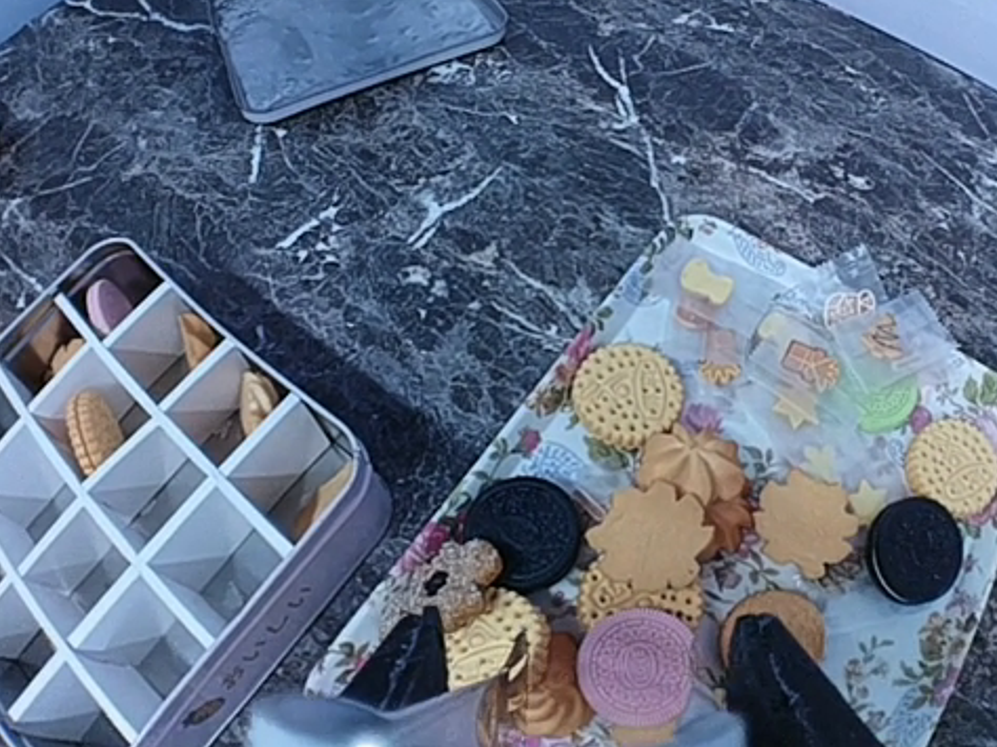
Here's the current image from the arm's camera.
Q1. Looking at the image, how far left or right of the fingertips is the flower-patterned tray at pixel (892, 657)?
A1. 1.7 inches right

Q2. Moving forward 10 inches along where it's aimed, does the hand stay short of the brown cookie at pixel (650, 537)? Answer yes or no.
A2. no

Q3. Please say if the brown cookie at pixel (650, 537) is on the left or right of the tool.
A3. right

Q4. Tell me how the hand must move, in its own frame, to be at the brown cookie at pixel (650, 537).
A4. 0.9 inches right, 4.2 inches down, 5.0 inches forward

